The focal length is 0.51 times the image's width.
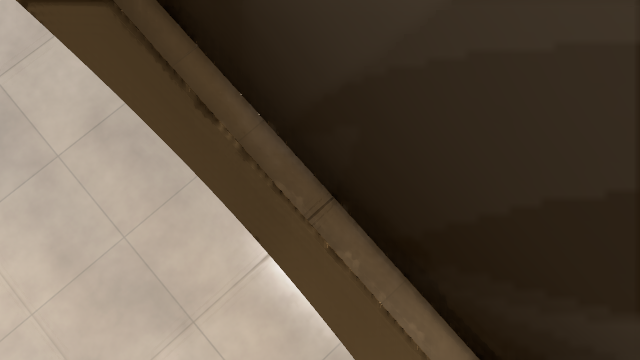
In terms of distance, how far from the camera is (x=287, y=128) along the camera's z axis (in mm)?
718

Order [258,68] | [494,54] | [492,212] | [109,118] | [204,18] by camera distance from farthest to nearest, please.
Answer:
1. [109,118]
2. [204,18]
3. [258,68]
4. [492,212]
5. [494,54]

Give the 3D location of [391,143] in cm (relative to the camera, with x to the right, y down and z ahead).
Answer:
(6.2, -3.1, 28.7)

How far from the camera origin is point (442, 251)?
1.334 ft

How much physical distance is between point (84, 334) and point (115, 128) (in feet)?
1.828

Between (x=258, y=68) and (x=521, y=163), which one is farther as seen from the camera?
(x=258, y=68)

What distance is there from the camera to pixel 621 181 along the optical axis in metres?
0.125

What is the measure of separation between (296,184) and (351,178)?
0.414 metres

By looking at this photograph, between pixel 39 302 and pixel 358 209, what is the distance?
87.9 cm

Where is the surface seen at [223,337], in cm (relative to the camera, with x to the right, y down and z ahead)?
(-25.4, 41.5, 87.9)

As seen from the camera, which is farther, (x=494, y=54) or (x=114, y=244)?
(x=114, y=244)

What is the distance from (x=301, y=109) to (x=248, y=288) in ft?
1.967

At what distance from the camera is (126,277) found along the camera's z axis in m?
0.894

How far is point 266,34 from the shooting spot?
1.161 ft

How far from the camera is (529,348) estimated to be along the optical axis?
0.402 m

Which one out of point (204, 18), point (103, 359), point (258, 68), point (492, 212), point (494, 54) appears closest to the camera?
point (494, 54)

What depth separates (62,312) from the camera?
34.59 inches

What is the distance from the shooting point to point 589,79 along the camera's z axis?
4.21 inches

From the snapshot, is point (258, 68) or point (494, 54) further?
point (258, 68)

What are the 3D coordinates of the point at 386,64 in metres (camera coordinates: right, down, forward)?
(0.040, -0.070, 0.201)

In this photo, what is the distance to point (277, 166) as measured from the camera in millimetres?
944

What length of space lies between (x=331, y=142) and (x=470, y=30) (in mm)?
343

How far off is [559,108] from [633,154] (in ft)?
0.089
